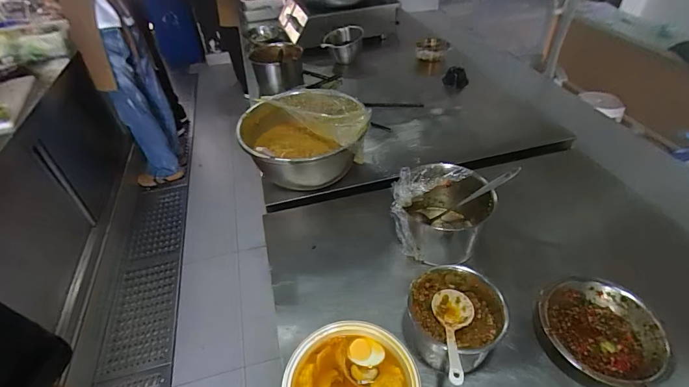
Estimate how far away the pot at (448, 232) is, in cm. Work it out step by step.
Edge pixels: (391, 205), (497, 205)
True span ≈ 20.2 cm
Span in pixels = 497 − 391 = 106 px
Focal length ≈ 370 px
Depth = focal length × true span ÷ span in pixels = 370 × 20.2 ÷ 106 = 70.5 cm
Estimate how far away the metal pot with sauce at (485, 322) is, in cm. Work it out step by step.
Edge pixels: (448, 265), (448, 374)
True span ≈ 16.4 cm
Span in pixels = 374 − 265 = 109 px
Depth = focal length × true span ÷ span in pixels = 370 × 16.4 ÷ 109 = 55.7 cm
